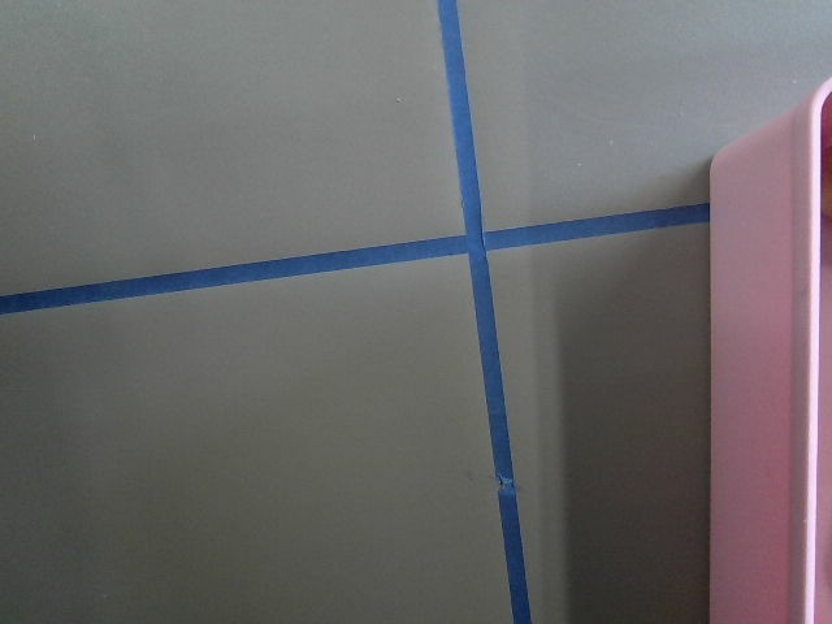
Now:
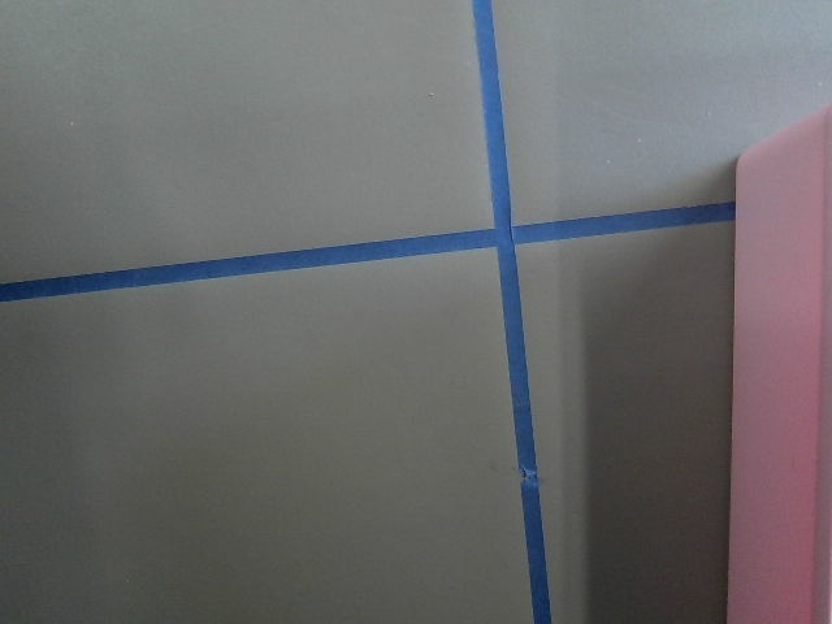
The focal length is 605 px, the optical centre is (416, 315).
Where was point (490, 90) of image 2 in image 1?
[458, 94]
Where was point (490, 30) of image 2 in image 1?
[457, 33]
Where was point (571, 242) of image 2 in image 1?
[543, 247]
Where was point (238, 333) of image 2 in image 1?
[208, 345]
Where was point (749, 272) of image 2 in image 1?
[723, 275]
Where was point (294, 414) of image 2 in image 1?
[267, 426]
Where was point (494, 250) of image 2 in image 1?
[466, 257]
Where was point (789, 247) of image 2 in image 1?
[760, 251]
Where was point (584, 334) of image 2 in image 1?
[559, 340]
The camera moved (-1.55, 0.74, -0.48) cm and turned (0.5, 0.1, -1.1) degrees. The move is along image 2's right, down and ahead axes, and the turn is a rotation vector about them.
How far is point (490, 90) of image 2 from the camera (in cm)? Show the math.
In image 1: (458, 94)
Lens distortion: small
With the camera's turn undone = (458, 94) rotated by (-0.5, -0.1, 1.1) degrees = (461, 101)
Shift in x = 461 - 490 = -29 px
Pixels from centre = 461 - 416 = 45 px
Depth = (focal length × move right - pixels from centre × move ahead) / shift = (605 × (-1.55) - 45 × (-0.48)) / (-29) = (-937.75 - (-21.6)) / (-29) = -916.15 / (-29) = 31.6 cm
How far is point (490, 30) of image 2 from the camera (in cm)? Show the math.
In image 1: (457, 33)
Lens distortion: small
With the camera's turn undone = (457, 33) rotated by (-0.5, -0.1, 1.1) degrees = (461, 40)
Shift in x = 461 - 490 = -29 px
Pixels from centre = 461 - 416 = 45 px
Depth = (focal length × move right - pixels from centre × move ahead) / shift = (605 × (-1.55) - 45 × (-0.48)) / (-29) = (-937.75 - (-21.6)) / (-29) = -916.15 / (-29) = 31.6 cm
